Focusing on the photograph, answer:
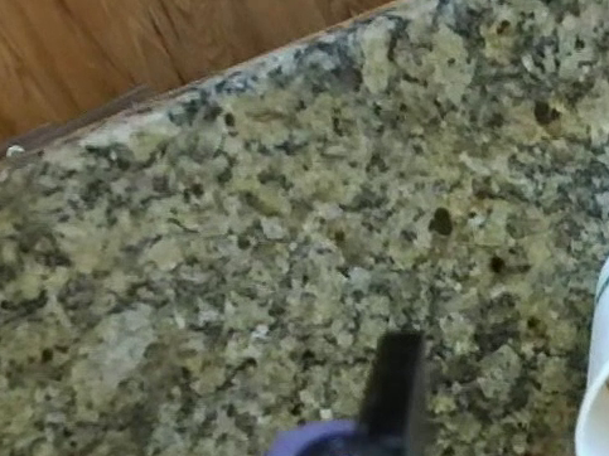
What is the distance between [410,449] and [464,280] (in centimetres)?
26.5

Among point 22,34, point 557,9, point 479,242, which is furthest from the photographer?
point 22,34

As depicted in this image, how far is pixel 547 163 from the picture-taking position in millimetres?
360

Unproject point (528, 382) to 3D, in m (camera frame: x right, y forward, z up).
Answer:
(0.098, 0.396, -0.068)

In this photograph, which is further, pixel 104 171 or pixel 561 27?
pixel 104 171

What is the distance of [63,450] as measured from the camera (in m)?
0.460

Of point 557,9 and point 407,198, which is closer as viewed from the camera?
point 557,9

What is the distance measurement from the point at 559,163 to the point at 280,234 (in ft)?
0.393

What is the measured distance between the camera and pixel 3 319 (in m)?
0.441

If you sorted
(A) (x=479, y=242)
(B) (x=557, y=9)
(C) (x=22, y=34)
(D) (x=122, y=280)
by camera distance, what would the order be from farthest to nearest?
(C) (x=22, y=34) → (D) (x=122, y=280) → (A) (x=479, y=242) → (B) (x=557, y=9)

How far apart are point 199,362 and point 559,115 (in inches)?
7.59

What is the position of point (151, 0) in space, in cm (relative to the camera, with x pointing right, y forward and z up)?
(-18.8, 127.5, 29.3)

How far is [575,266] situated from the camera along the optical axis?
1.221 ft

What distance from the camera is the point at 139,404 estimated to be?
17.41 inches

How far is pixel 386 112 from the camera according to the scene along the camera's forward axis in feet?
1.208

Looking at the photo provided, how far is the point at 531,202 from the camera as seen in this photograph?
0.367 metres

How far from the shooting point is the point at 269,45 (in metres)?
1.263

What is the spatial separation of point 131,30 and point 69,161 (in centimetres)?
92.6

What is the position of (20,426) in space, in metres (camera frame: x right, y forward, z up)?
(-0.127, 0.460, -0.092)

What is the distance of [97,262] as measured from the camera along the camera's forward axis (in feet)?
1.378

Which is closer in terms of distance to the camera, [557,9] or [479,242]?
[557,9]

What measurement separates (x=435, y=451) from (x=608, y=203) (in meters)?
0.142

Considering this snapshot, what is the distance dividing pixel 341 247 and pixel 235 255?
0.045m
